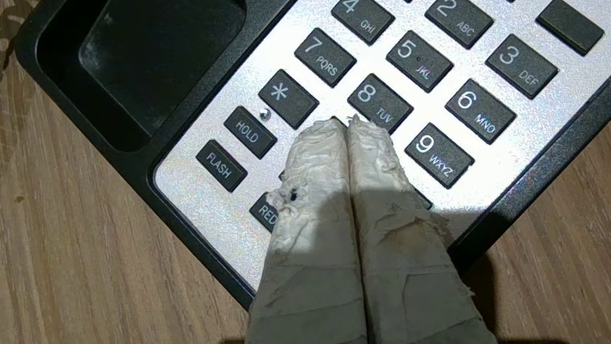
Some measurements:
How far does the keys lie from the point of view of this shot? A rough figure will do.
approximately 123 millimetres
